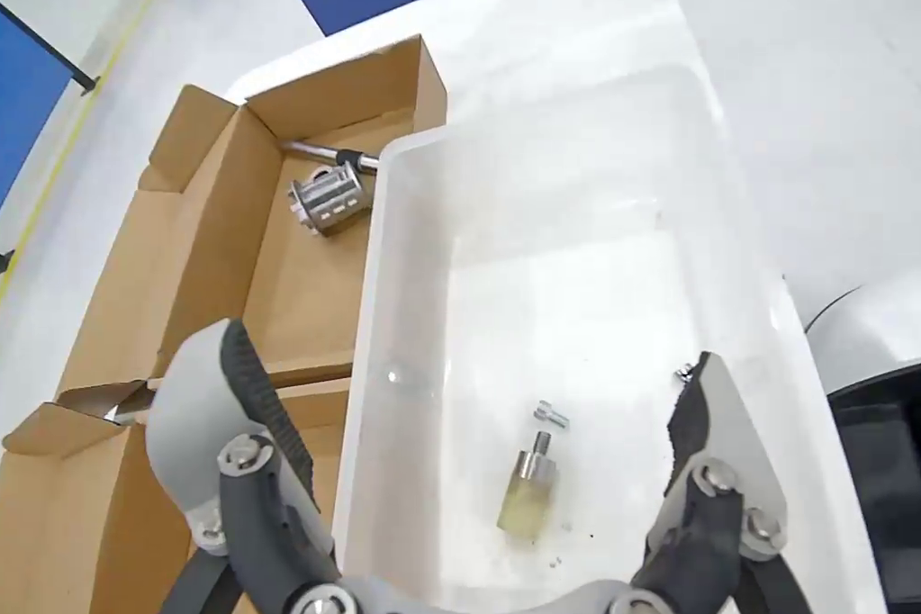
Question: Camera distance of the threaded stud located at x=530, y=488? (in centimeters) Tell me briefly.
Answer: The threaded stud located at x=530, y=488 sits 24.3cm from the camera.

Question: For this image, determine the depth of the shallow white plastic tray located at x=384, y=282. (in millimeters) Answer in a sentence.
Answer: In camera coordinates, the shallow white plastic tray located at x=384, y=282 has a depth of 257mm.

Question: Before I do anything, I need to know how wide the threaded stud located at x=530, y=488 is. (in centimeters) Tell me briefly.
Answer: Measured across, the threaded stud located at x=530, y=488 comes to 2.5cm.

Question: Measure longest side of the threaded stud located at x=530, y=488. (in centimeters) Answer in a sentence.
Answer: End to end, the threaded stud located at x=530, y=488 spans about 6.4cm.

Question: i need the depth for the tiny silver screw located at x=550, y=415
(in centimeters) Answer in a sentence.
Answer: The depth of the tiny silver screw located at x=550, y=415 is 27.3cm.

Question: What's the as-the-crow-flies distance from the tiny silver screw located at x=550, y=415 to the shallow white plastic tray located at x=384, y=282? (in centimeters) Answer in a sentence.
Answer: The distance separating the tiny silver screw located at x=550, y=415 and the shallow white plastic tray located at x=384, y=282 is roughly 13.1cm.

